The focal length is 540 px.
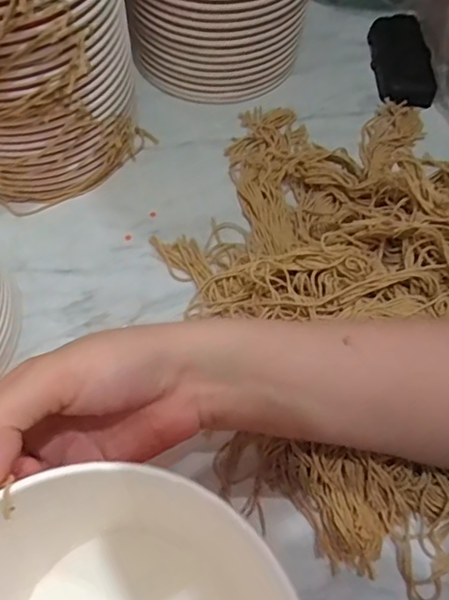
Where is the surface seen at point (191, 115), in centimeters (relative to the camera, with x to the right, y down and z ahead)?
(-3.0, -16.8, 49.1)

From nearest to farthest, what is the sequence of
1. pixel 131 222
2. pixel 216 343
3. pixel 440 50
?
pixel 216 343, pixel 131 222, pixel 440 50

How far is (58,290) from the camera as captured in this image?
0.405 m

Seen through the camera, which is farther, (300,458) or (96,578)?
(300,458)

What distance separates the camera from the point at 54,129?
38.2cm

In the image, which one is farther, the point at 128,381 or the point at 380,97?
the point at 380,97

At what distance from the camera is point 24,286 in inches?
15.80

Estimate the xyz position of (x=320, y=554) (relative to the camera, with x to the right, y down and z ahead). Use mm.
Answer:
(59, 156, 327)

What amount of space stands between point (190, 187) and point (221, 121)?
0.080 m

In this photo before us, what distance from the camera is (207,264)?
1.362ft

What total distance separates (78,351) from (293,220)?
0.818ft

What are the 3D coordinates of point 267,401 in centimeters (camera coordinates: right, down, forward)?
(2.2, 5.2, 27.3)

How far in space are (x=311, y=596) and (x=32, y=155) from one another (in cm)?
35.4

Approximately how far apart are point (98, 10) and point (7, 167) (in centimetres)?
13.6

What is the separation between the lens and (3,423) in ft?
0.712

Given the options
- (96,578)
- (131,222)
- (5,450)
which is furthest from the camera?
(131,222)

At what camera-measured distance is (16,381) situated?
221 millimetres

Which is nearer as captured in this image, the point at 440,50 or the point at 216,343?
the point at 216,343

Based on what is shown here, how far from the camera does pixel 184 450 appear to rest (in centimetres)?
35.7

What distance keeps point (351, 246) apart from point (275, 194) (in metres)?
0.091

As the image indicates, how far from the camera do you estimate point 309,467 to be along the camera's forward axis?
0.337 metres

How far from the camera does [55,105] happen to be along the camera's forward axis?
36.6 cm

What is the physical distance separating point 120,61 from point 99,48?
0.037 metres
